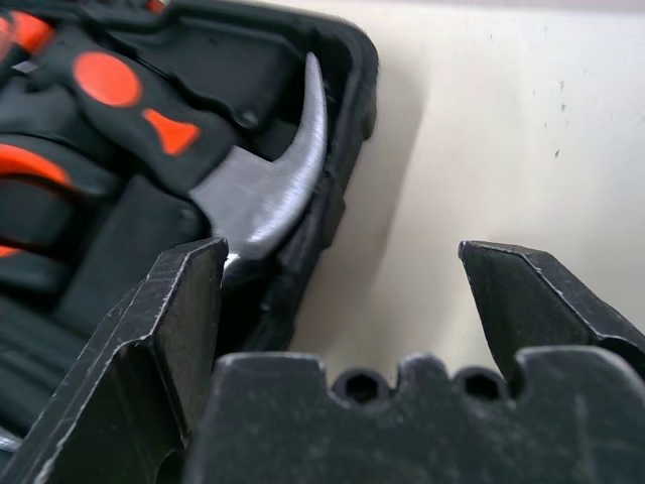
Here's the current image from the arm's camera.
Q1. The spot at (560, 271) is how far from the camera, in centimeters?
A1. Maybe 7.2 centimeters.

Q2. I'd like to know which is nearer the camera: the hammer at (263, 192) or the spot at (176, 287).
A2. The spot at (176, 287) is nearer.

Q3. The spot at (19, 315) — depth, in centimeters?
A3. Around 12.2 centimeters.

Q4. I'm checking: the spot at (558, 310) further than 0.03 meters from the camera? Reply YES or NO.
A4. YES

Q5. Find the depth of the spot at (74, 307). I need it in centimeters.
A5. The camera is 12.2 centimeters from the spot at (74, 307).

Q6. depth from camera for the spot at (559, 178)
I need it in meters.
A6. Roughly 0.125 meters.

